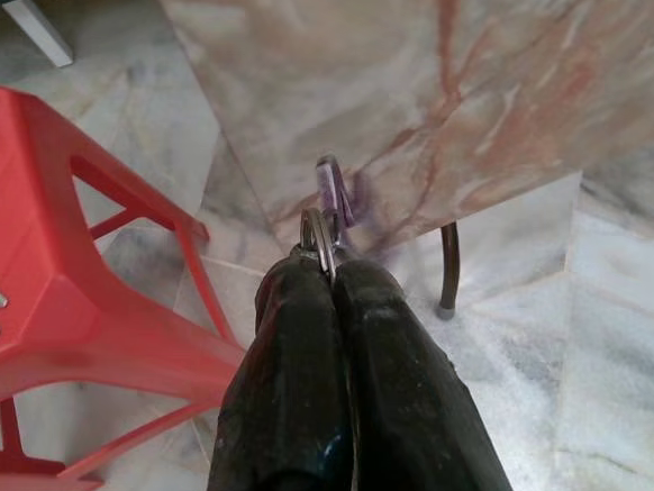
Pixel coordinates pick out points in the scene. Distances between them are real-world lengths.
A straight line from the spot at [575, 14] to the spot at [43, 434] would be 89.3 centimetres long.
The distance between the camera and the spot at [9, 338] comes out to 28.8 centimetres.
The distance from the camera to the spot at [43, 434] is 73.7 centimetres.
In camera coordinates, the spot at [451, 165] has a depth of 37.8 centimetres.
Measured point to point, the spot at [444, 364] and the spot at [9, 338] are 31.9 centimetres apart.
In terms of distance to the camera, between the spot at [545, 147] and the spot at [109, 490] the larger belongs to the spot at [109, 490].
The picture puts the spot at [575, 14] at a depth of 27.4 centimetres.
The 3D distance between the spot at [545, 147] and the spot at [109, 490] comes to 75.9 centimetres.
